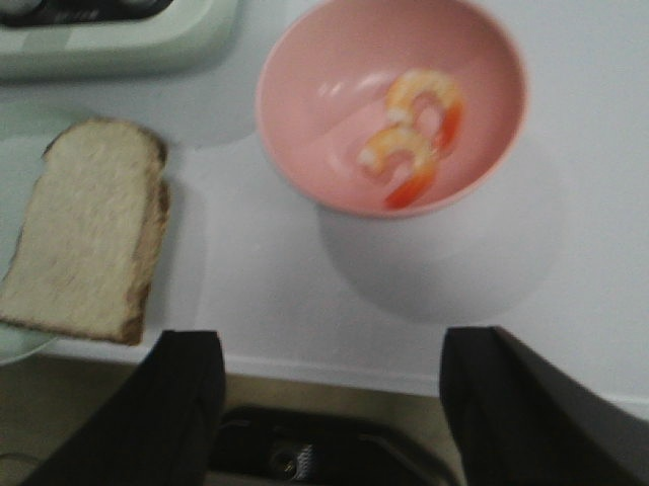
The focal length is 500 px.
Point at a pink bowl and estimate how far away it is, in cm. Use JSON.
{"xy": [330, 71], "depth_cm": 29.2}
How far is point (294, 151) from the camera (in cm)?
27.4
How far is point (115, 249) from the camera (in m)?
0.287
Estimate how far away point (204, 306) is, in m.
0.304
